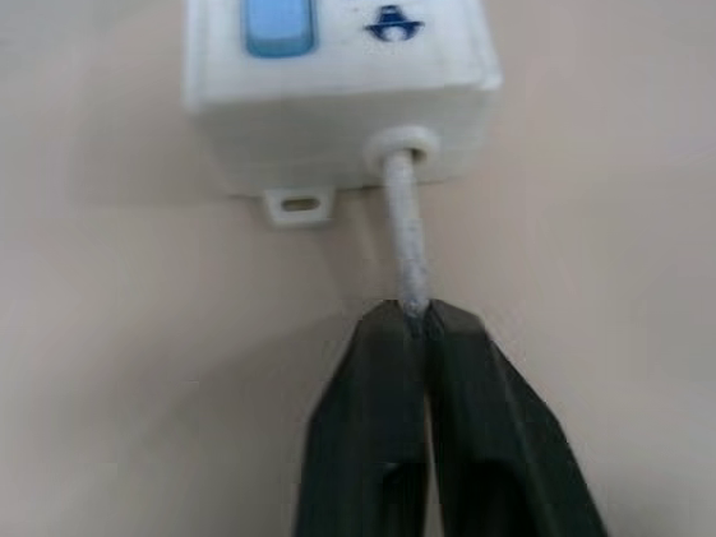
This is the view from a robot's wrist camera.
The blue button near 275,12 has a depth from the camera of 3.7 inches.
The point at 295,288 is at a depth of 4.3 inches.
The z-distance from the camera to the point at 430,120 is 3.8 inches.
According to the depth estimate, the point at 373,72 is 3.6 inches from the camera.
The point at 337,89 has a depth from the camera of 3.6 inches.
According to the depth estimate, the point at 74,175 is 4.7 inches from the camera.
